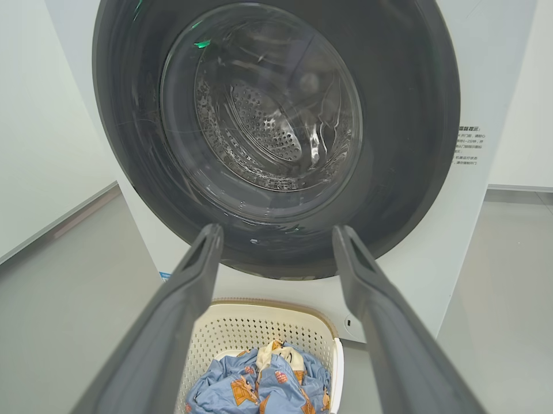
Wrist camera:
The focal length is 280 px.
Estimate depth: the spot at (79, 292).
0.770 meters.
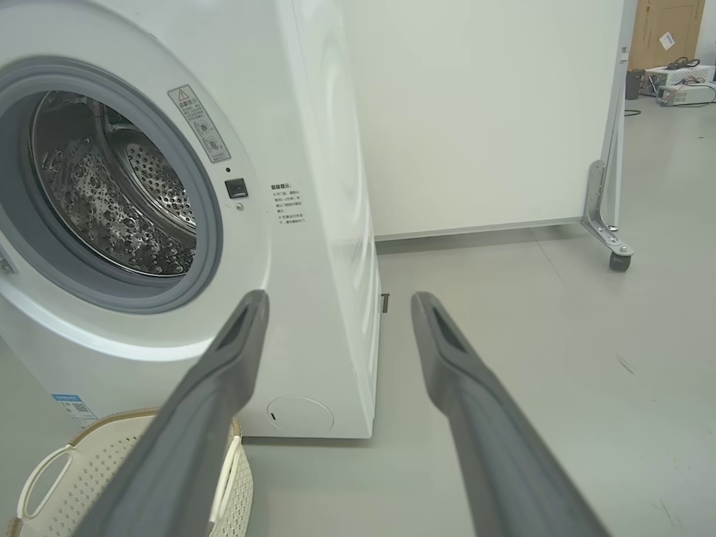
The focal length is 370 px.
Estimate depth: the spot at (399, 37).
0.796 meters.
